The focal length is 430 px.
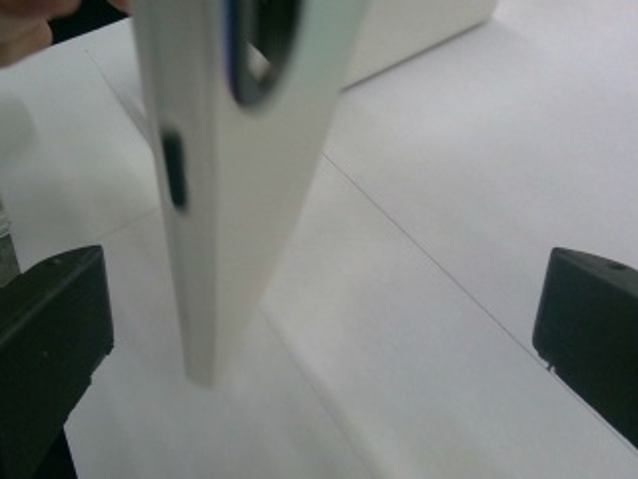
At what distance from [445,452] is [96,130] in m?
0.309

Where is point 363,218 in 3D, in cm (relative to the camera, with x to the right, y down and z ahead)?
(2.6, -1.2, 25.9)

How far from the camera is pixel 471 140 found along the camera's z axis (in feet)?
0.953

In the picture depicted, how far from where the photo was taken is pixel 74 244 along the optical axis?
0.256 meters

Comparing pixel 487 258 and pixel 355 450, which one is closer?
pixel 355 450

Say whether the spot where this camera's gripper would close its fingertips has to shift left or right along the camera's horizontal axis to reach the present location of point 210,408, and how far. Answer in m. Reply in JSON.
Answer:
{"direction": "left", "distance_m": 0.050}

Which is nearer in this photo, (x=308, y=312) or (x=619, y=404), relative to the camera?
(x=619, y=404)

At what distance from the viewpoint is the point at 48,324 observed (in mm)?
65

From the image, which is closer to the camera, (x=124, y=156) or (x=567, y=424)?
(x=567, y=424)

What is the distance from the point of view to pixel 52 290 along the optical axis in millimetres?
67

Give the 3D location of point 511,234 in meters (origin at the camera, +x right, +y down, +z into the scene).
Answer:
(0.105, -0.003, 0.248)

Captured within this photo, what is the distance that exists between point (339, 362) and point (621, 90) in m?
0.271

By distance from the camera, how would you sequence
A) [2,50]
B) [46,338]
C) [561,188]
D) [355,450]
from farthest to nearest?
[561,188] > [355,450] > [2,50] > [46,338]

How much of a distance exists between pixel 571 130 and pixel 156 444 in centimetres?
30.3

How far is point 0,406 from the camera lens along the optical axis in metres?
0.054

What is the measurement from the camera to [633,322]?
0.075 meters

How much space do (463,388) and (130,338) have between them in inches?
6.53

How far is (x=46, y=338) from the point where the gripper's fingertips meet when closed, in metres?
0.064

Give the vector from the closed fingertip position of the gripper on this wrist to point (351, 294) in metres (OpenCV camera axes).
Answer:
(0.018, 0.022, 0.118)

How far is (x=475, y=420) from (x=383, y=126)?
0.625 feet

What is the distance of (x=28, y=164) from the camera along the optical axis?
297 mm

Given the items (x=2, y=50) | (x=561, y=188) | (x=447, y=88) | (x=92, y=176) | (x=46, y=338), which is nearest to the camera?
(x=46, y=338)

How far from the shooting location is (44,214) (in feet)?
0.889

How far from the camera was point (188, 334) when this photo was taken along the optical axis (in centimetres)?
22.1

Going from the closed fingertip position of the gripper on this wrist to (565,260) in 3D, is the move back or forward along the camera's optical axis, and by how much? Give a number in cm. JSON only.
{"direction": "back", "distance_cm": 2.5}

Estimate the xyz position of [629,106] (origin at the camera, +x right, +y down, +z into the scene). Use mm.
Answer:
(202, -87, 301)

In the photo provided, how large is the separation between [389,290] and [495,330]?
53 mm
